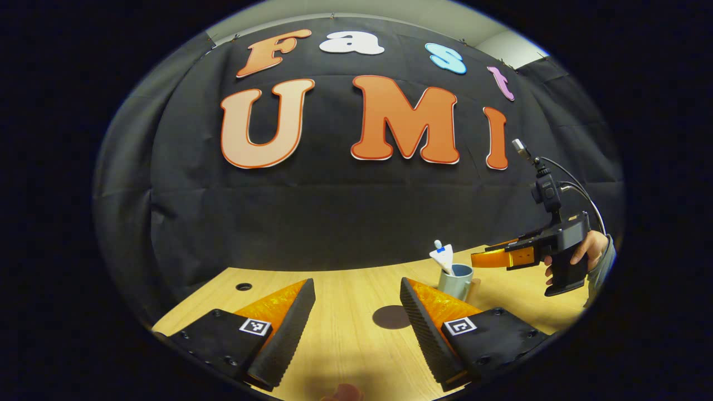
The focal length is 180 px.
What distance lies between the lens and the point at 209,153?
1.402 feet

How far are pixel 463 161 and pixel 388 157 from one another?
1.019 feet

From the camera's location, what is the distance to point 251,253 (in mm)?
526

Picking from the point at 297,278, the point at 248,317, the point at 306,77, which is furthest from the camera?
the point at 297,278

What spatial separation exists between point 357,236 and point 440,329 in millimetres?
509

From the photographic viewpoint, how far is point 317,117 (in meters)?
0.44

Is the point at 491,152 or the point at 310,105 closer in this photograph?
the point at 310,105

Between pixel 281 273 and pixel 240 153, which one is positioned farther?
pixel 281 273

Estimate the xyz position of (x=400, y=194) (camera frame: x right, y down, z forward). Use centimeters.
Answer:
(14.0, -3.6, 55.2)

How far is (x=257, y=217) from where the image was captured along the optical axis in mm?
496

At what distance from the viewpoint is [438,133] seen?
0.51 metres

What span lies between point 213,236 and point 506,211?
1.23 m

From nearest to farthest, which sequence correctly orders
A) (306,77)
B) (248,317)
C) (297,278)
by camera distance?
(248,317)
(306,77)
(297,278)

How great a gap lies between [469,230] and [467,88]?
2.269 ft

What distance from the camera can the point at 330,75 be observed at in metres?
0.42

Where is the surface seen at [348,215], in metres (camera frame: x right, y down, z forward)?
(-0.022, 0.039, 0.543)

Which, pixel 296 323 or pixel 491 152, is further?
pixel 491 152

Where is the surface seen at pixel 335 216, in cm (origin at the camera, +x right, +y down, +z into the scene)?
(-6.4, 4.3, 53.6)

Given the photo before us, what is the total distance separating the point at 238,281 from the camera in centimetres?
46.0

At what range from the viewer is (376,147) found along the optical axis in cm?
49.2

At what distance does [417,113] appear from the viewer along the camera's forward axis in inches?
18.86

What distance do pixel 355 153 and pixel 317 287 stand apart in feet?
1.55

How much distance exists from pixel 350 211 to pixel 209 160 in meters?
0.52
